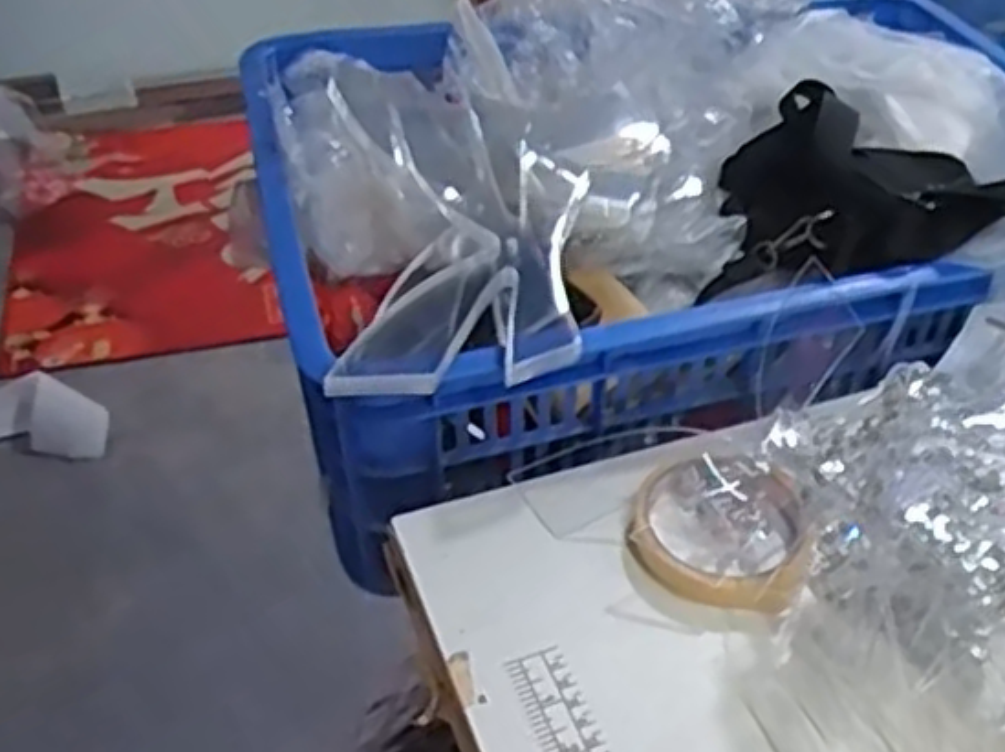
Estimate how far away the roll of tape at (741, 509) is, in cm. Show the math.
Edge pixels: (626, 538), (811, 538)
Real span ≈ 9.4 cm
Span in the image = 811 - 626 = 185 px
Focal length ≈ 1100 px
Distance = focal length × real span / span in the image = 1100 × 9.4 / 185 = 55.9 cm
